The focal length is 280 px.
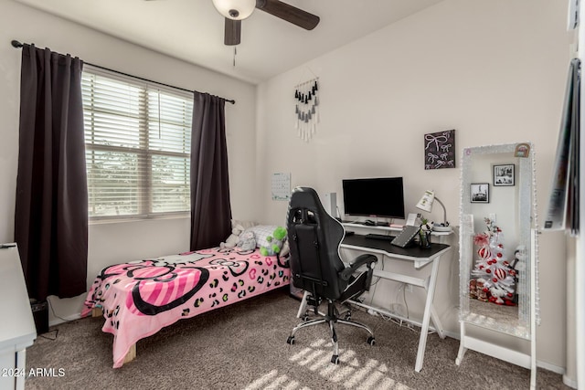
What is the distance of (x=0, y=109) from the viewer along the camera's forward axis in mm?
2365

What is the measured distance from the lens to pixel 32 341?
31.4 inches

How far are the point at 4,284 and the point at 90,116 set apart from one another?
208 cm

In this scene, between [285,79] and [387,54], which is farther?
[285,79]

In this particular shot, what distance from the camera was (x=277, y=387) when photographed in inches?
70.4

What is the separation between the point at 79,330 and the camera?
249 centimetres

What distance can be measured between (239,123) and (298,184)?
127cm

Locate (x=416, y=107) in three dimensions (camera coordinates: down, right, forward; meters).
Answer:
(-0.80, 1.14, 2.60)

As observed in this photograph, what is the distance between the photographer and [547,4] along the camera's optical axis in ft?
6.41

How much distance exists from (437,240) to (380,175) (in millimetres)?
791

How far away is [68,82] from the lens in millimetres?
2557

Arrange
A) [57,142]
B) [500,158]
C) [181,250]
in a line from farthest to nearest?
[181,250] > [57,142] > [500,158]

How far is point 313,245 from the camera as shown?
6.99 ft

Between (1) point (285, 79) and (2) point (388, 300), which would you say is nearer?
(2) point (388, 300)

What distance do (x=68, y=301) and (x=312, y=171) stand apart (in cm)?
280

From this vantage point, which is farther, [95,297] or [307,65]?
[307,65]

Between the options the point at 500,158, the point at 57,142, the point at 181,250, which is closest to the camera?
the point at 500,158

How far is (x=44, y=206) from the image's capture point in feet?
7.97

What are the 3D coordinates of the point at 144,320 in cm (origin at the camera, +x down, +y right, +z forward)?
(92, -109, 209)

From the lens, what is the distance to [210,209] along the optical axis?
11.6 ft

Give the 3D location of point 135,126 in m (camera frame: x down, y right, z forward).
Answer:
(-0.74, -1.70, 3.08)

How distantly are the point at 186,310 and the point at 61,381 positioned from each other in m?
0.83

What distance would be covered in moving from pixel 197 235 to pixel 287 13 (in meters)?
2.52
